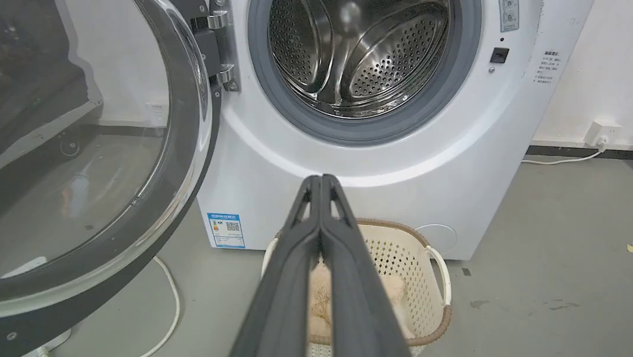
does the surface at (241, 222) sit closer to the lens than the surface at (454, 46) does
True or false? false
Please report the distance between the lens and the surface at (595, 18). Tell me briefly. Roughly 789 millimeters.
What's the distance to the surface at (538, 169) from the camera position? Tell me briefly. The camera is 1011 millimeters from the surface at (538, 169).
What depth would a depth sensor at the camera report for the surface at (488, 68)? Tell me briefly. Maybe 420 millimeters.
